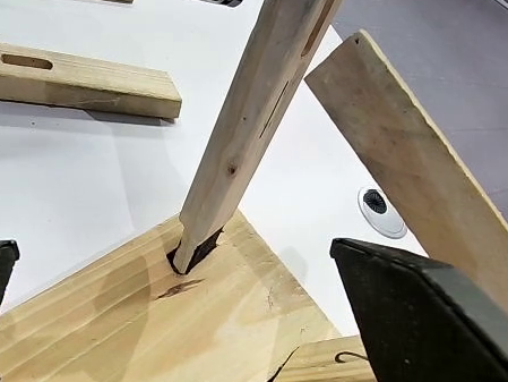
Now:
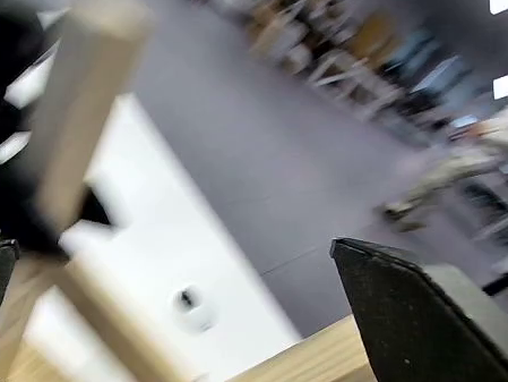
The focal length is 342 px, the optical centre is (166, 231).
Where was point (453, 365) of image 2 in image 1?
on the gripper
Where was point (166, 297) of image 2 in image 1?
[353, 194]
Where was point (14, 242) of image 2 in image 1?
on the gripper
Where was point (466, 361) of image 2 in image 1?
on the gripper
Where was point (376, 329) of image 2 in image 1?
on the gripper
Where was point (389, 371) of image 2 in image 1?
on the gripper
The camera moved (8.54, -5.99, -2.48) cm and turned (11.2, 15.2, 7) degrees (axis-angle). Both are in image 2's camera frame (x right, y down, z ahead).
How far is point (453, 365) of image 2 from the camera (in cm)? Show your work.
In image 1: it moves with the camera, so can't triangulate
Depth by eye: about 6.1 cm
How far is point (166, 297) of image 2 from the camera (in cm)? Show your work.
In image 1: (353, 194)
Lens distortion: small
With the camera's turn undone = (353, 194) rotated by (-11.2, -15.2, -7) degrees = (246, 247)
Parallax in x = 246 - 166 = 80 px
Pixels from centre = 246 - 166 = 80 px
Depth = (focal length * move right - pixels from centre * move ahead) / parallax = (342 * 8.54 - 80 * (-2.48)) / 80 = (2920.68 - (-198.4)) / 80 = 3119.08 / 80 = 39.0 cm
